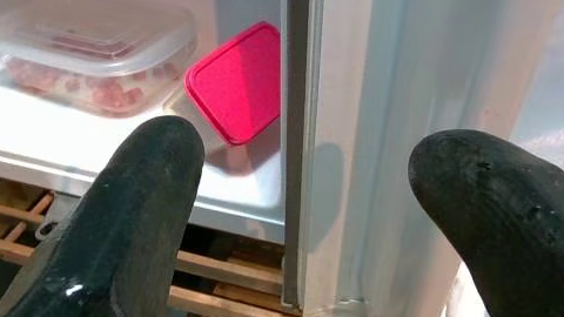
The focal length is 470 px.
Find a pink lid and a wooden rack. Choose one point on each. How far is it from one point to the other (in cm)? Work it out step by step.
Pink lid: pixel (234, 83), depth ≈ 31.6 cm
Wooden rack: pixel (247, 295), depth ≈ 30.7 cm
Difference in the image plane ≈ 13.8 cm
Depth difference = 31.6 − 30.7 = 0.9 cm
Total distance = √(difference in the image plane² + depth difference²) = √(13.8² + 0.9²) = 13.8 cm
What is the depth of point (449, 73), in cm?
12.5
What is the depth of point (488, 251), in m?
0.078
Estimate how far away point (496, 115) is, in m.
0.104
